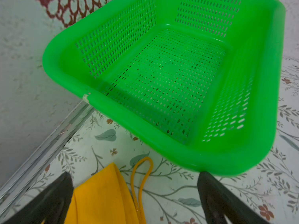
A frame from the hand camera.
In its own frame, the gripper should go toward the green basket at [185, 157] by 0.035 metres right and 0.011 metres up.
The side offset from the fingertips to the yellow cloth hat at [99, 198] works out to 0.041 metres left.
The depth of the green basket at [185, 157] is 0.097 metres.
